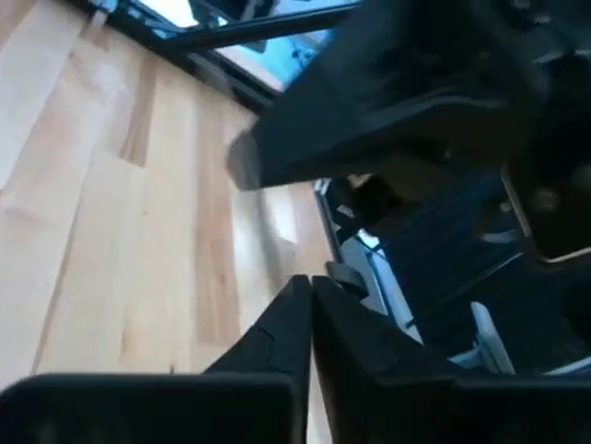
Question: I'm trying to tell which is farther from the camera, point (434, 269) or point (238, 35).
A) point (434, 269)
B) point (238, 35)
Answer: A)

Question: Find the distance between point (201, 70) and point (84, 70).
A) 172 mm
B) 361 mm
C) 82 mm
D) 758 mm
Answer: A)

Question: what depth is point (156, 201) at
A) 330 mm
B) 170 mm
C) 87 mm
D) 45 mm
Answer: A)

